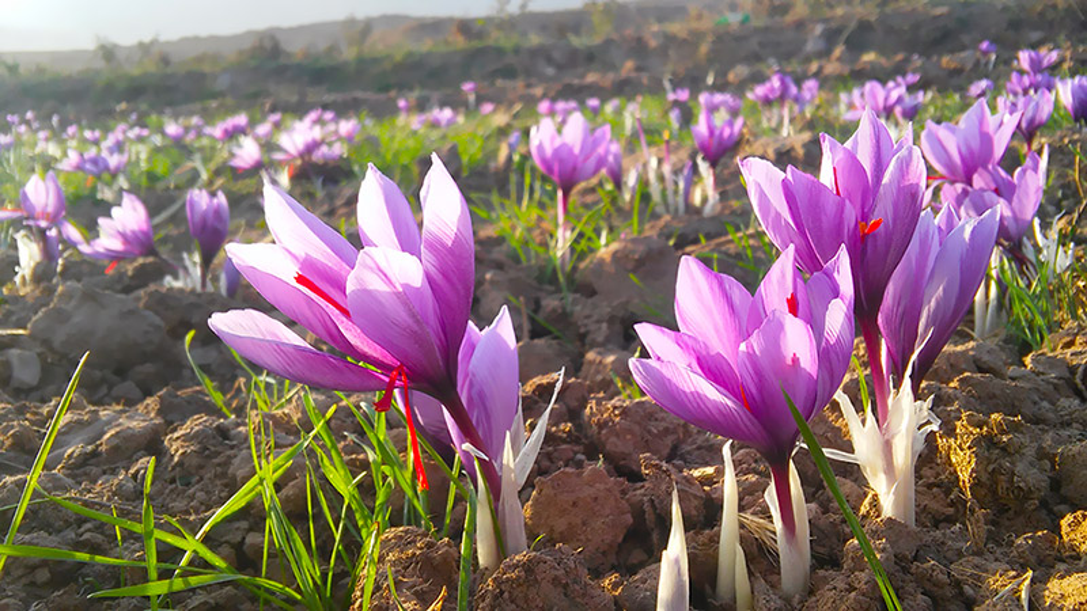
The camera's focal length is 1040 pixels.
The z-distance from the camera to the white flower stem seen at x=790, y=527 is 9.0 inches.
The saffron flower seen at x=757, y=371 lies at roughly 8.3 inches from the camera.
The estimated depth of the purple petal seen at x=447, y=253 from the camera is 8.6 inches.
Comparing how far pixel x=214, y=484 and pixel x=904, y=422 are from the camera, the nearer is pixel x=904, y=422.
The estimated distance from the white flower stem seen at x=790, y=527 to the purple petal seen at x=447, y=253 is 3.8 inches.
